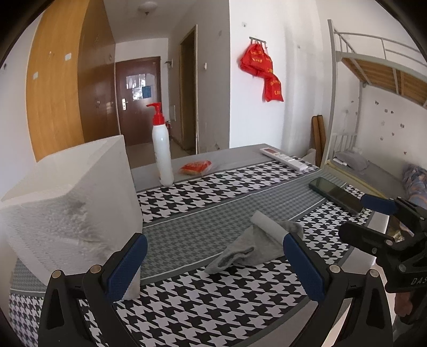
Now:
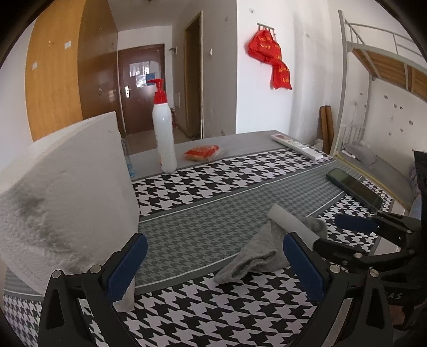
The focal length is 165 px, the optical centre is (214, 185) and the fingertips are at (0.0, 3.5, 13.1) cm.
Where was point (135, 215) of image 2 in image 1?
[140, 222]
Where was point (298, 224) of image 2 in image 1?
[277, 227]
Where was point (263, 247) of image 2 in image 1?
[245, 245]
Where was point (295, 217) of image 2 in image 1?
[274, 222]
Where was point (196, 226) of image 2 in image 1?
[191, 230]
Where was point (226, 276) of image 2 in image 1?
[213, 266]
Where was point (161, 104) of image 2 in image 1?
[160, 126]
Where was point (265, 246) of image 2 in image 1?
[247, 244]
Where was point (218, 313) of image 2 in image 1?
[208, 298]
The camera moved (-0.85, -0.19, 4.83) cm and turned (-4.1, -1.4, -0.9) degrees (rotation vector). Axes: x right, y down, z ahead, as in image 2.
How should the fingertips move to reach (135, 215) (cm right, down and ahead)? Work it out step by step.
Same point in image 1: (140, 222)
Lens distortion: too large to triangulate
Depth by eye ~ 21.6 cm
Right of the camera ~ -11.4 cm
Down from the camera ~ 4.3 cm
Offset = (right, down, depth) - fingertips = (-11.4, 4.3, 21.6) - (0.0, 3.5, 13.1) = (-11.4, 0.8, 8.5) cm
Between the fingers? no
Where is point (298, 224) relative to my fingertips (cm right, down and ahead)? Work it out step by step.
Same point in image 1: (277, 227)
Lens distortion: too large to triangulate
Depth by eye ~ 19.5 cm
Right of the camera ~ 11.2 cm
Down from the camera ~ 5.1 cm
Offset = (right, down, depth) - fingertips = (11.2, 5.1, 19.5) - (0.0, 3.5, 13.1) = (11.2, 1.6, 6.4) cm
Between the fingers? no
